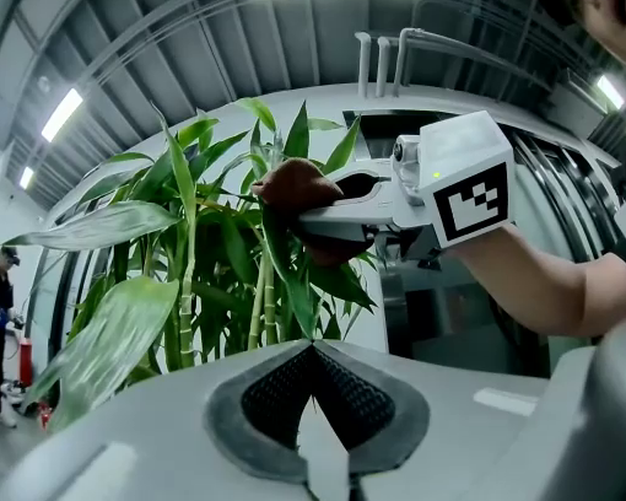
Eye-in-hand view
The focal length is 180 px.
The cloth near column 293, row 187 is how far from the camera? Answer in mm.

163mm

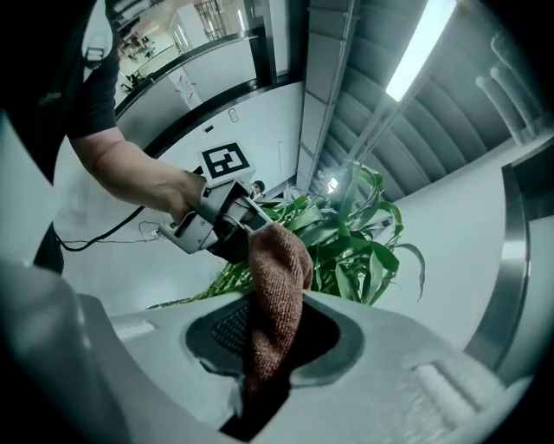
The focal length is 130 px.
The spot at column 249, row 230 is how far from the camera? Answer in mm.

165mm

